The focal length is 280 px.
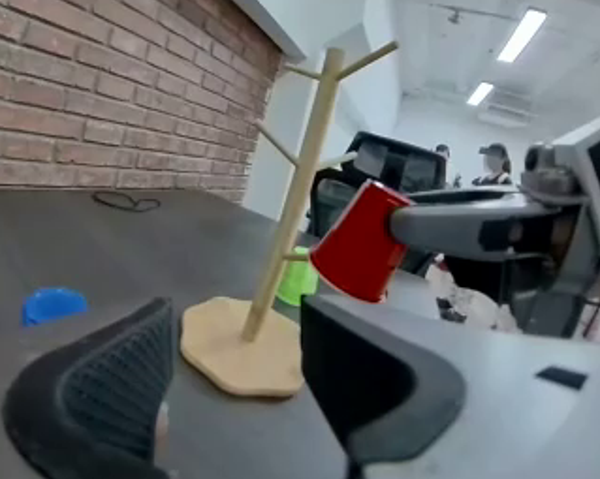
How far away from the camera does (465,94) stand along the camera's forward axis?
14.875 feet

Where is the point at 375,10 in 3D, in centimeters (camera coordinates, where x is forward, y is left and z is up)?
(113.3, -44.3, 110.2)

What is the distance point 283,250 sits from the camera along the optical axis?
297 millimetres

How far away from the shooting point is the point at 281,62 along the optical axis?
1.151 m

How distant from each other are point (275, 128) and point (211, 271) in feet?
3.081

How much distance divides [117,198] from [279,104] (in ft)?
2.883

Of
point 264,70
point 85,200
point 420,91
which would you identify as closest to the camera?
point 85,200

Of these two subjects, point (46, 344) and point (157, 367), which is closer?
point (46, 344)

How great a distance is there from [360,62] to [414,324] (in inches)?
8.87

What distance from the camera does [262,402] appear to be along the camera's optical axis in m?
0.271

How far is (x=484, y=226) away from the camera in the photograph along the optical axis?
16.6cm

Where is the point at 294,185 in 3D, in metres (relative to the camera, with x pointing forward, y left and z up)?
(0.280, 0.005, 0.053)

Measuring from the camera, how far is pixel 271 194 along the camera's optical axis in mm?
1293

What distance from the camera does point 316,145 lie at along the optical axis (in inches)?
10.56

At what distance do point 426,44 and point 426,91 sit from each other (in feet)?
5.373

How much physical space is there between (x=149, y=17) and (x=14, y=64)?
368 millimetres

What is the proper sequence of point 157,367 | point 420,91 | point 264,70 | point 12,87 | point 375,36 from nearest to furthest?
point 157,367, point 12,87, point 264,70, point 375,36, point 420,91

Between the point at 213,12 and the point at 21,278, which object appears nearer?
the point at 21,278

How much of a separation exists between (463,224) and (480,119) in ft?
18.851

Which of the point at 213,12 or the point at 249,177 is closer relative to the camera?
the point at 213,12

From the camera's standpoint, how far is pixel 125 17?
44.1 cm

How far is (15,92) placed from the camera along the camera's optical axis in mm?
319

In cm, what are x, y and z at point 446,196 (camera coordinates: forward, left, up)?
(24.8, -13.0, 3.3)
